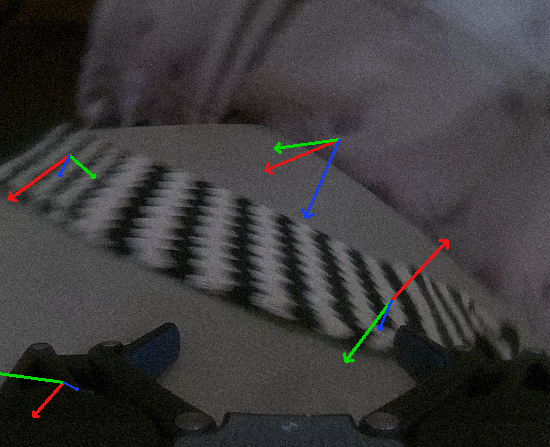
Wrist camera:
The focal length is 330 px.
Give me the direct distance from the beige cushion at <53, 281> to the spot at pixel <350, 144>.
514 mm
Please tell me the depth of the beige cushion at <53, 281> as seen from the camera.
158 mm
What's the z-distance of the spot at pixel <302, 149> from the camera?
574 mm
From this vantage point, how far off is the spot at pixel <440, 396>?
63 mm
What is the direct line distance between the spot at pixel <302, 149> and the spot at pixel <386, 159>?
149 mm
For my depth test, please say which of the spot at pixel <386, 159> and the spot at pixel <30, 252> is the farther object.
the spot at pixel <386, 159>
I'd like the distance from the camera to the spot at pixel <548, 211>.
405 mm
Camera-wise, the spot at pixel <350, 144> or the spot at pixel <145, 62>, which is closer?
the spot at pixel <350, 144>
